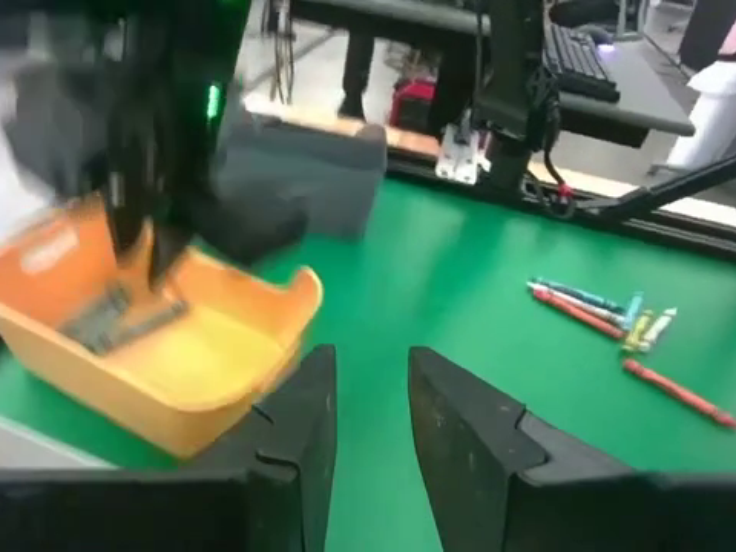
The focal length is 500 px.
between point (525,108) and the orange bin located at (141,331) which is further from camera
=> Of point (525,108) and the orange bin located at (141,331), the camera is farther from point (525,108).
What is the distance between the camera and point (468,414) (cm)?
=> Relative to the camera, point (468,414) sits at a depth of 7.4 centimeters.
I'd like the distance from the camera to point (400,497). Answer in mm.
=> From the lens, point (400,497) is about 314 millimeters away.
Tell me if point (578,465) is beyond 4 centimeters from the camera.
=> yes
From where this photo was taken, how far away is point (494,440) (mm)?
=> Point (494,440) is at a depth of 66 millimeters.
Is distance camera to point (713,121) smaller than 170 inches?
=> yes
